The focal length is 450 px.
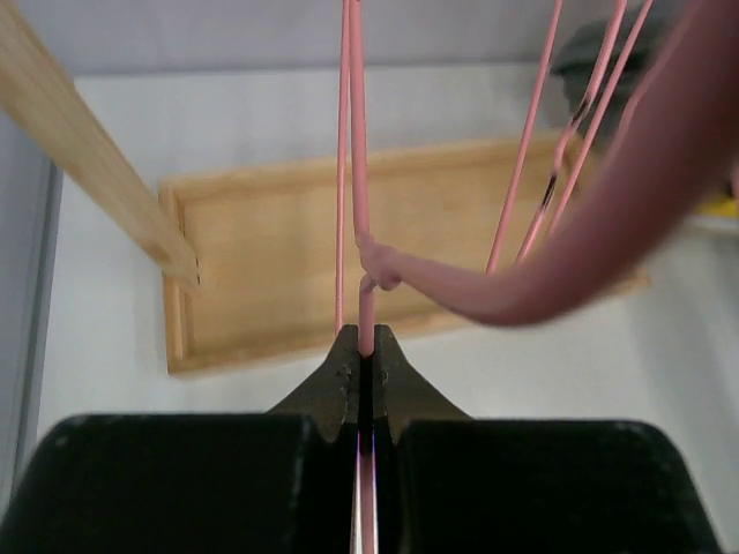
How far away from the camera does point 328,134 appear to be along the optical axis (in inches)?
24.82

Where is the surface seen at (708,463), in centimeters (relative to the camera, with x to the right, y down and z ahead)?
(40.8, 22.0, 53.4)

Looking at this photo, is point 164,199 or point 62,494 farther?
point 164,199

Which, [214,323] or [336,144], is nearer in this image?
[214,323]

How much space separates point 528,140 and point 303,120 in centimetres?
31.8

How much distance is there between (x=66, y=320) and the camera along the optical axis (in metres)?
0.526

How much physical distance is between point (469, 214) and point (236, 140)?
33.5cm

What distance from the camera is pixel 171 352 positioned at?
0.475 m

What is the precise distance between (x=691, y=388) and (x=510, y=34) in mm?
546

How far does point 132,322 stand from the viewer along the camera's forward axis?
1.741ft

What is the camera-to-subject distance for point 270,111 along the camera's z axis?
635 mm

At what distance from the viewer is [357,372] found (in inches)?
4.00

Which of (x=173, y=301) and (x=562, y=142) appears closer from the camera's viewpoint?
(x=173, y=301)

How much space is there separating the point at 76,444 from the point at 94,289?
0.596 metres

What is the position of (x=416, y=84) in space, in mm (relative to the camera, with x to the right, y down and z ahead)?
(68, -298, 678)

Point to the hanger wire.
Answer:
[359, 208]

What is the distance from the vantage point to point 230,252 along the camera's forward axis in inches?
21.98

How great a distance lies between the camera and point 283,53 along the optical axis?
0.630 m
